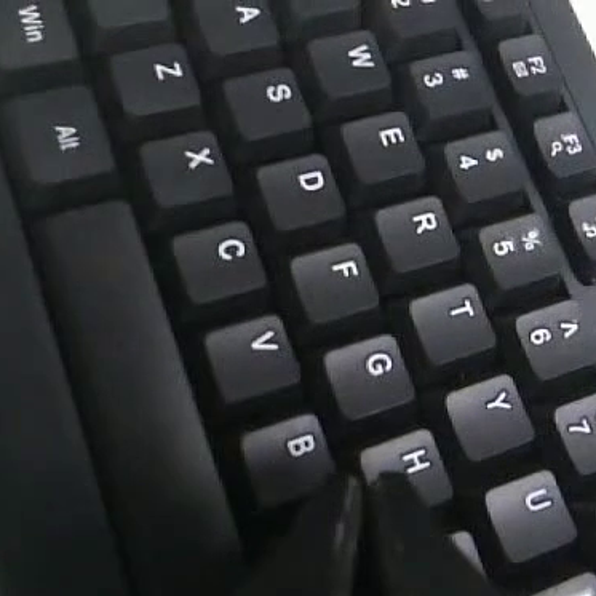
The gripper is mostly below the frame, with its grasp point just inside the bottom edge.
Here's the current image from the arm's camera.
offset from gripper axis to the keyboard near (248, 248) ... left: 2.0 centimeters, up: 4.1 centimeters
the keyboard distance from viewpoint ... 14.3 centimeters
